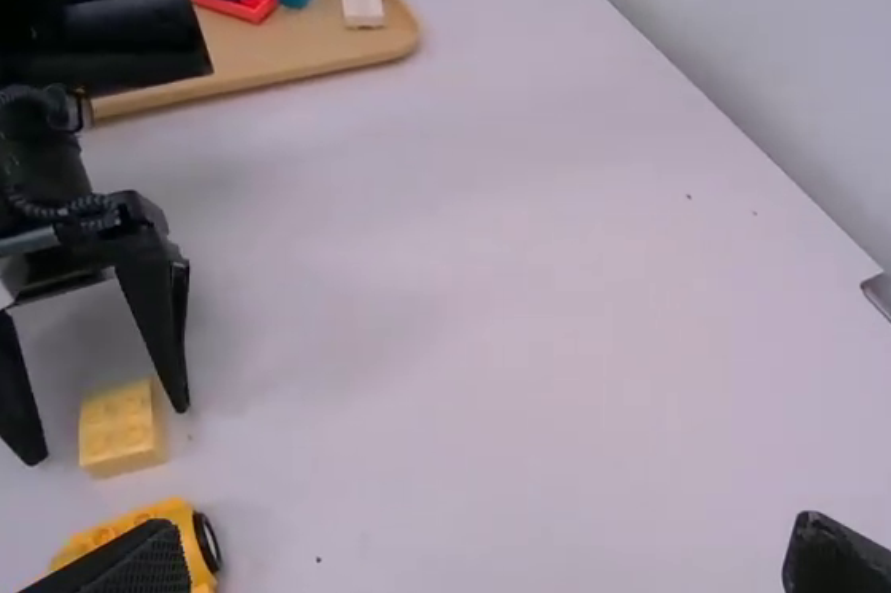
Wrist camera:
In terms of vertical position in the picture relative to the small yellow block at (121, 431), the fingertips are further down.
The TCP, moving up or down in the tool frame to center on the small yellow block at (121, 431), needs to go 9.5 cm down.
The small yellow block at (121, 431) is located 24.9 cm from the end effector's fingertips.
